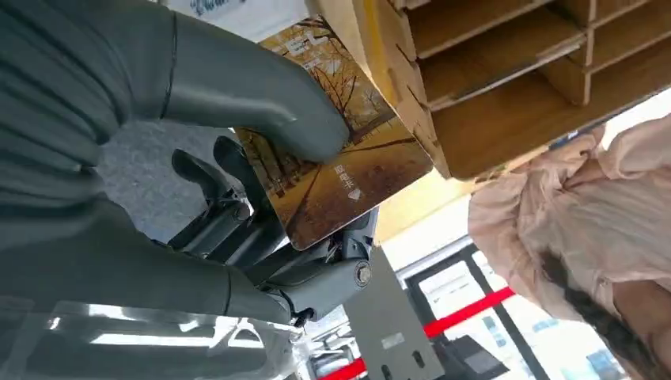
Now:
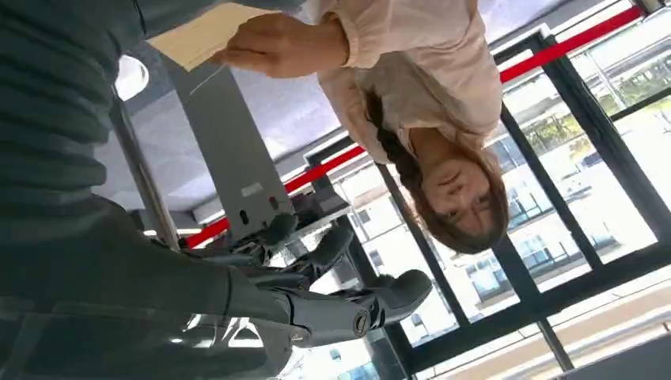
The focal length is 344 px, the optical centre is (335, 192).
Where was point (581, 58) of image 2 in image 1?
out of view
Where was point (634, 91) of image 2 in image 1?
out of view
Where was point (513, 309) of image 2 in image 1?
out of view
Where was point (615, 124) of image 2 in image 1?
out of view
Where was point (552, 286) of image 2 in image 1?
out of view
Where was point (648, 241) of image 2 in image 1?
out of view
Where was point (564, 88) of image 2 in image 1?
out of view
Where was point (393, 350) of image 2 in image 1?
out of view
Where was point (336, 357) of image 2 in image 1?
out of view
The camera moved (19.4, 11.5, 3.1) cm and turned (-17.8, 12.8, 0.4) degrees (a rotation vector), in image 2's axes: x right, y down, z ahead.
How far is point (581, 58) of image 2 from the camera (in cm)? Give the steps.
In image 1: out of view, so can't triangulate
Depth ~ 315.8 cm
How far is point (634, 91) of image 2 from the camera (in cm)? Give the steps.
In image 1: out of view, so can't triangulate
Depth ~ 298.4 cm
